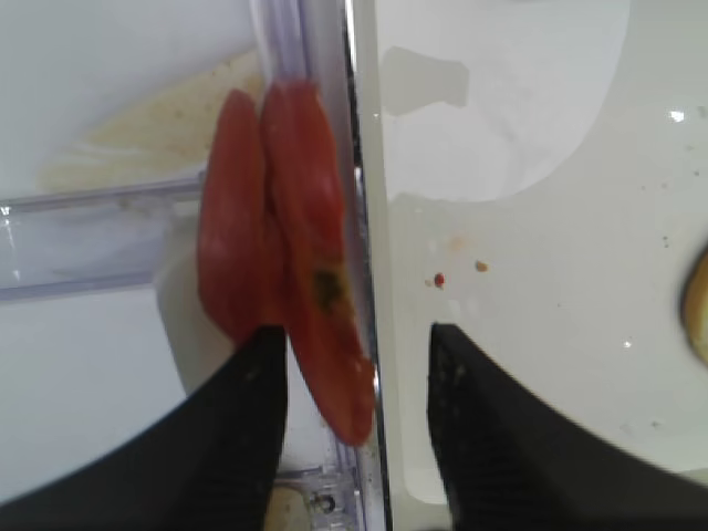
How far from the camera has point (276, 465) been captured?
11.0cm

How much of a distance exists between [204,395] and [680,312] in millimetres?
188

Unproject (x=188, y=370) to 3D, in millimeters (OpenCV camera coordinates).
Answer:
(-39, 30, 127)

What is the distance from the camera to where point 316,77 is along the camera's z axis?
155 mm

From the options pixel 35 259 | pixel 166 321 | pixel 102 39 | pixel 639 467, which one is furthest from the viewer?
pixel 35 259

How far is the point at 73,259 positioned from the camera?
0.177 metres

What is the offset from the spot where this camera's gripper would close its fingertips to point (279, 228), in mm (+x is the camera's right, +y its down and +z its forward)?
(-19, -31, 5)

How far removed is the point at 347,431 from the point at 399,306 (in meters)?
0.068

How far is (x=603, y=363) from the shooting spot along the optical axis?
0.215m

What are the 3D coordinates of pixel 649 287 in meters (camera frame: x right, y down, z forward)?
(0.107, 0.017, 0.199)

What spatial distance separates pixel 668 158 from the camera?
0.175 meters

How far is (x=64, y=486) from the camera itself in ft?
0.199

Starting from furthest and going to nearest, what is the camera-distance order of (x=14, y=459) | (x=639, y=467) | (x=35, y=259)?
(x=14, y=459)
(x=35, y=259)
(x=639, y=467)

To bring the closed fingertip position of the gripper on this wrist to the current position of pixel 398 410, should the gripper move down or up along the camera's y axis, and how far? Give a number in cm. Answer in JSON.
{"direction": "down", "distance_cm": 4.0}

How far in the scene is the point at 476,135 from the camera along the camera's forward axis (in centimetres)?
16.6

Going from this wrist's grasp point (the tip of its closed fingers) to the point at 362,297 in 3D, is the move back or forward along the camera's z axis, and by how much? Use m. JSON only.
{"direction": "forward", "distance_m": 0.069}

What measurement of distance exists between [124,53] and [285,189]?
6.8cm

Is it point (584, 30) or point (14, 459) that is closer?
point (584, 30)

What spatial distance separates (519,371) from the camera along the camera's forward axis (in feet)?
0.703

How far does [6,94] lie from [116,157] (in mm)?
32

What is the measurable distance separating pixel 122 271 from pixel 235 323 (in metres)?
0.073

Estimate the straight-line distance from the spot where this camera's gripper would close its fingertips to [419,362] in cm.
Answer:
9.3

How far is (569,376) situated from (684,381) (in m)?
0.050

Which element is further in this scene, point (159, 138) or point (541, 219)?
point (541, 219)

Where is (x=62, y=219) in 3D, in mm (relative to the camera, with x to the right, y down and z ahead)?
(-91, -6, 170)

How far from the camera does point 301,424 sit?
0.725ft

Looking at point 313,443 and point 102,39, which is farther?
point 313,443
